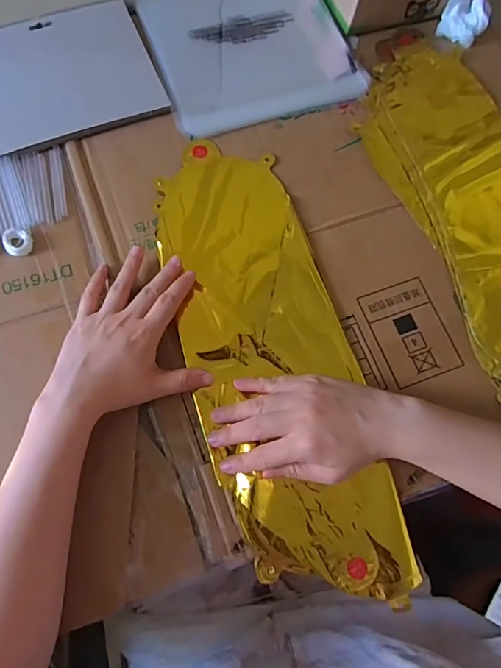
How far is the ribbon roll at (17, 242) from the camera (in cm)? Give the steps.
Edges: (1, 242), (33, 242)
Actual size ~ 2.9 cm
Apparent size = 33 - 1 = 32 px
Focal length ~ 450 px
Distance = focal length * actual size / apparent size = 450 * 2.9 / 32 = 40.8 cm
